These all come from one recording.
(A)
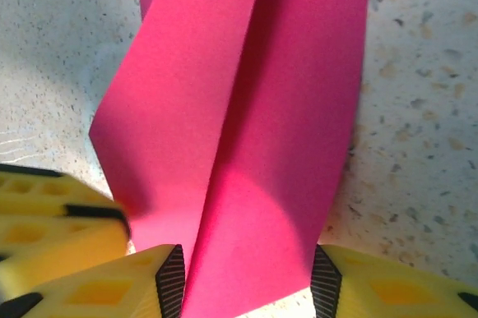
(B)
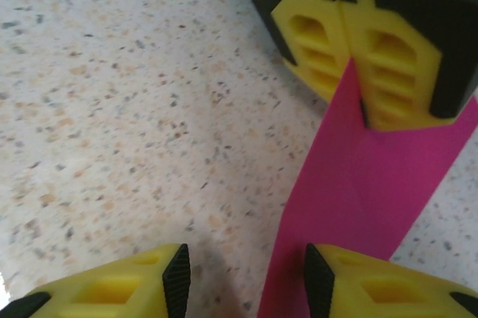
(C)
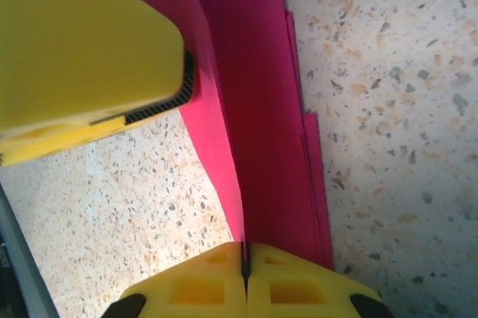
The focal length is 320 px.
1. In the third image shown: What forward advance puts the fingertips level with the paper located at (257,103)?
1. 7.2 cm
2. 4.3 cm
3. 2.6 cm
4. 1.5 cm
3.
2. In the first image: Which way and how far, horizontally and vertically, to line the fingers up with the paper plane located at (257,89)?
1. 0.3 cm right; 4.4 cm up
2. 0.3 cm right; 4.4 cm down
1.
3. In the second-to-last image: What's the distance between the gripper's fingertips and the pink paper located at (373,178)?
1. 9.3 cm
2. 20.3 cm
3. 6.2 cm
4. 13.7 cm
3.
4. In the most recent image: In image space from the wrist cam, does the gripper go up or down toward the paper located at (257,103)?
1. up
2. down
1.
